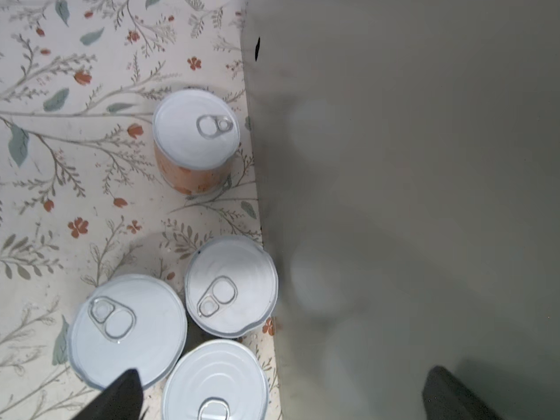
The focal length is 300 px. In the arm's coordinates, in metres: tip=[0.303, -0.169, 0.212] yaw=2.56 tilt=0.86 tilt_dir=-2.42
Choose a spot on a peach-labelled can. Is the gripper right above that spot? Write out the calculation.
Peach-labelled can: at (196, 126)
Going straight down, the gripper lands at: (225, 356)
Gap right in the image ≈ -0.037 m
Gap up in the image ≈ 0.177 m
Image right, in the arm's axes = (cos(yaw), sin(yaw)) = (cos(2.56), sin(2.56)) = (-0.836, 0.549)
Image up, in the arm's axes = (-sin(yaw), cos(yaw)) = (-0.549, -0.836)
Move = gap right · image right + gap up · image up = -0.037 · (-0.836, 0.549) + 0.177 · (-0.549, -0.836) = (-0.066, -0.168) m
New position = tip + move = (0.303, -0.169) + (-0.066, -0.168) = (0.237, -0.337) m
Distance to move = √((-0.066)² + (-0.168)²) = 0.180 m
Lined up (within 0.02 m)? 0.180 ≥ 0.02, so no
